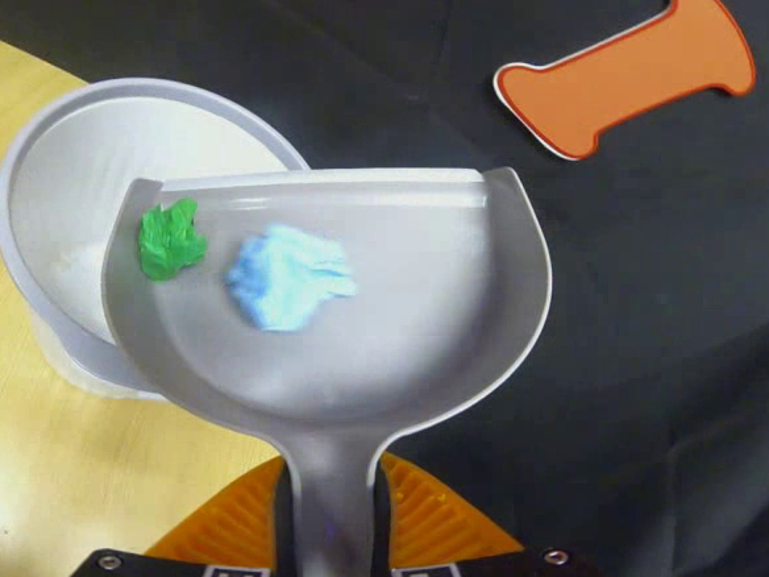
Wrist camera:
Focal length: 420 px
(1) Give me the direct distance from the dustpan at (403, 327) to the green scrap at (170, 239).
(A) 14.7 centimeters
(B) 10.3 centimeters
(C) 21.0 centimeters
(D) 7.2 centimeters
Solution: (B) 10.3 centimeters
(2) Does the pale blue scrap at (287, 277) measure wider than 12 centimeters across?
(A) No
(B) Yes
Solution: (A) No
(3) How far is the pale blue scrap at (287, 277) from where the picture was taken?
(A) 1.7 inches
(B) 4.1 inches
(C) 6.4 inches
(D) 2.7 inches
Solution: (C) 6.4 inches
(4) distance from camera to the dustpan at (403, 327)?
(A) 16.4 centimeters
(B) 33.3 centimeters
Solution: (A) 16.4 centimeters
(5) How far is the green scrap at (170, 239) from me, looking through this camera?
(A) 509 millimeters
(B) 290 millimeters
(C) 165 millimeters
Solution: (C) 165 millimeters
